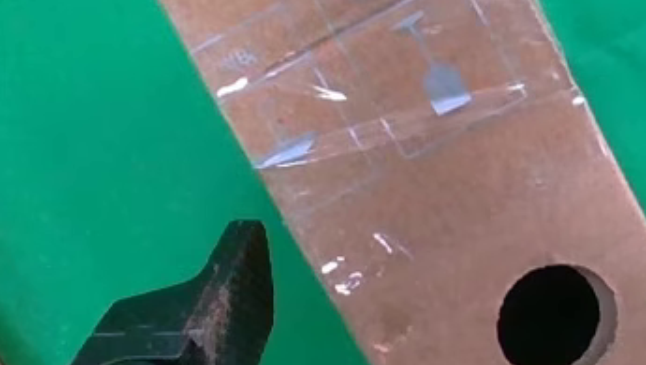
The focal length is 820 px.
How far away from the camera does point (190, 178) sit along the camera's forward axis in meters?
0.375

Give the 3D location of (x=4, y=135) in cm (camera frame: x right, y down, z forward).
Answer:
(-13.2, -2.0, 37.8)

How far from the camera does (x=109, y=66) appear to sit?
0.370 meters

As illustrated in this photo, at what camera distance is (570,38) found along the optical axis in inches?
13.88

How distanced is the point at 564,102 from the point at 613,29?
23.5cm

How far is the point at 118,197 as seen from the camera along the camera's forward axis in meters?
0.379

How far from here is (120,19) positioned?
0.366 m

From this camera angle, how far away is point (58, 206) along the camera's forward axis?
381 millimetres

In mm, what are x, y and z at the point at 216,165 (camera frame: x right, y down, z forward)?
(-45, -7, 373)

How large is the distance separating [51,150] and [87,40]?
0.165ft

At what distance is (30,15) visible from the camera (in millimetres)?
369

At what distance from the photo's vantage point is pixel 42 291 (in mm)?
388

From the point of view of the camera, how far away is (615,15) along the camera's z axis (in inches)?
13.76

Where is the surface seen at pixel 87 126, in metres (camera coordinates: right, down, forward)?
(-0.098, -0.024, 0.374)
